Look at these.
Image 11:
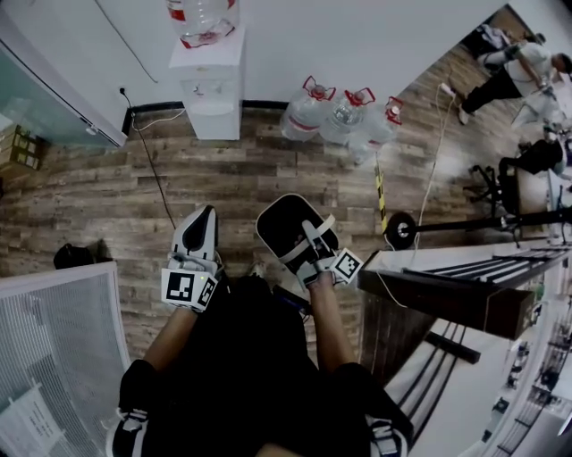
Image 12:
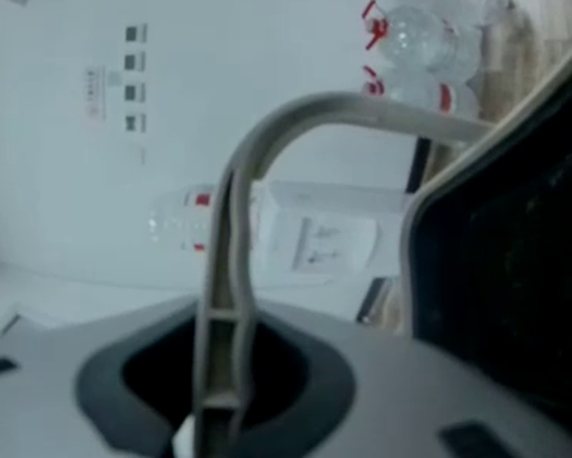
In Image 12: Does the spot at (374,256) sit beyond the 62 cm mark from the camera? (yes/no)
Yes.

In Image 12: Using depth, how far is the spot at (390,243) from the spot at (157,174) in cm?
101.2 cm.

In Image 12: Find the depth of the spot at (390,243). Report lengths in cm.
91.8 cm.

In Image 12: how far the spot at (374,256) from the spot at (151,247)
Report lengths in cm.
103.0 cm.

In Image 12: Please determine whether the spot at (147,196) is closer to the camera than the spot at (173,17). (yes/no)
No.

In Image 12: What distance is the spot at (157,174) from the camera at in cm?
90.6 cm.

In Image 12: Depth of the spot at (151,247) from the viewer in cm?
107.2 cm.

